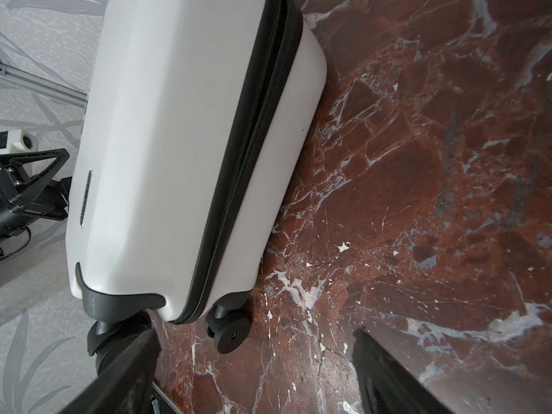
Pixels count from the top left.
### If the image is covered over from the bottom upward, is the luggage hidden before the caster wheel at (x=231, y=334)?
No.

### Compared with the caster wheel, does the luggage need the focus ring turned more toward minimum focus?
Yes.

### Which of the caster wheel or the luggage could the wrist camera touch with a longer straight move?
The caster wheel.

